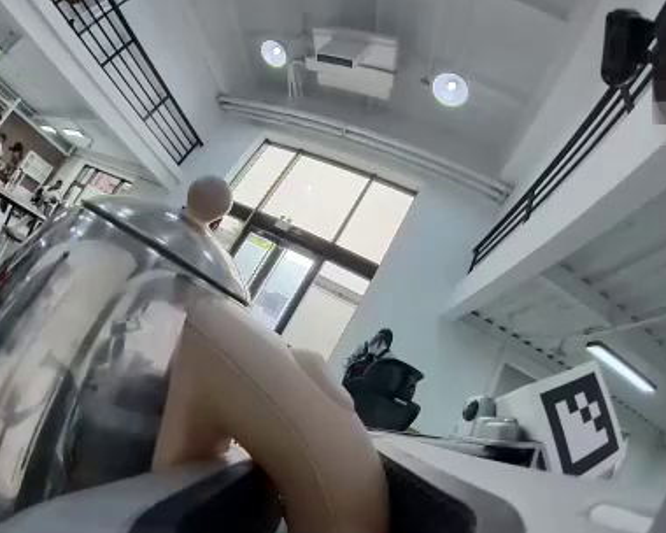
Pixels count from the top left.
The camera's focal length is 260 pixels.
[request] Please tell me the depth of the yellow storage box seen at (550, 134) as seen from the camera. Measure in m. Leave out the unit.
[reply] Can't see any yellow storage box
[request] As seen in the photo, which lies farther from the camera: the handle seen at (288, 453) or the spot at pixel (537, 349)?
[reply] spot at pixel (537, 349)
